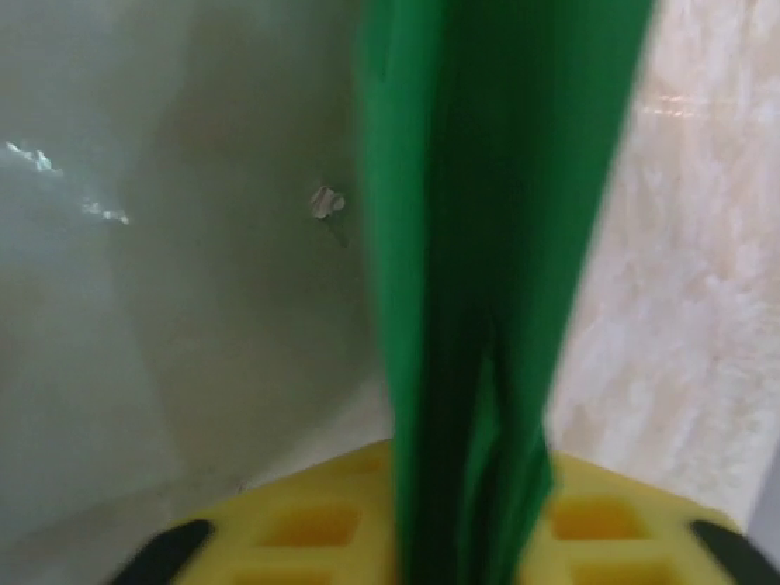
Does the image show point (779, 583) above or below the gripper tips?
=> below
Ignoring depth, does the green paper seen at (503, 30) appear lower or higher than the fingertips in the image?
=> higher
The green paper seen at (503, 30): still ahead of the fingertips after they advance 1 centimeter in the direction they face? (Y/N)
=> Y
